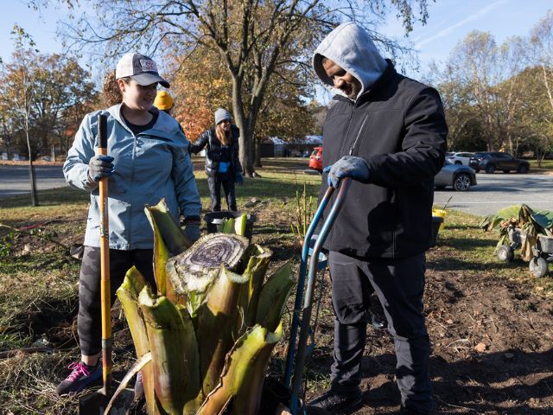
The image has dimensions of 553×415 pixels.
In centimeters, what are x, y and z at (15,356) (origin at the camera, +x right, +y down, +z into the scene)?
(-172, 98, 288)

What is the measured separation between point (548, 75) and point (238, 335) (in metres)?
42.3

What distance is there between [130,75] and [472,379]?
9.63ft

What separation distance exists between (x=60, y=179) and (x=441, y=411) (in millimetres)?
22165

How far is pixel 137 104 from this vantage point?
2451 mm

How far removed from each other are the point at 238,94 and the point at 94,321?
16703 mm

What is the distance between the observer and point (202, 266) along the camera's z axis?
157 cm

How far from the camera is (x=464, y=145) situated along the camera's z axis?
5069 centimetres

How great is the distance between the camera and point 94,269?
2498 millimetres

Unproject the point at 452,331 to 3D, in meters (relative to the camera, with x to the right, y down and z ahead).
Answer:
(1.50, 1.06, 3.74)

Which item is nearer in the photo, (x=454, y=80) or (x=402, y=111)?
(x=402, y=111)

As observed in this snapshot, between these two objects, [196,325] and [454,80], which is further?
[454,80]

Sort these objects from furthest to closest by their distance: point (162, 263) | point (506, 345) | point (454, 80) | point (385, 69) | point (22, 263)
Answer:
point (454, 80) > point (22, 263) > point (506, 345) > point (385, 69) > point (162, 263)

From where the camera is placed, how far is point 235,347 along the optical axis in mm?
1436

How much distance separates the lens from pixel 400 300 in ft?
7.27

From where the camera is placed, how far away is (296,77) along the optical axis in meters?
25.1

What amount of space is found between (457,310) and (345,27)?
10.2ft

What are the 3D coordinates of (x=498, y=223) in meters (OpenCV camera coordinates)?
(3.22, 0.23, 6.34)

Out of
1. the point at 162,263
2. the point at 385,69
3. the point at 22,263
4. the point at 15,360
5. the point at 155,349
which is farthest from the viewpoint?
the point at 22,263

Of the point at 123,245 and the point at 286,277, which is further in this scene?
the point at 123,245

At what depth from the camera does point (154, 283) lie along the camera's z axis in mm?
2674

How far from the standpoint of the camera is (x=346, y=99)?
240cm

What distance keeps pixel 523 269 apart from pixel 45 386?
5.57 m
